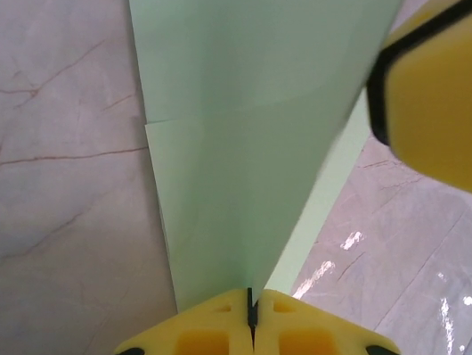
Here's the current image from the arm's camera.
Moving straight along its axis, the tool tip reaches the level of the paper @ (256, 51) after 3 cm.
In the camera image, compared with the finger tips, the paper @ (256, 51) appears higher.
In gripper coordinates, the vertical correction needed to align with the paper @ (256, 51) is 6 cm up.
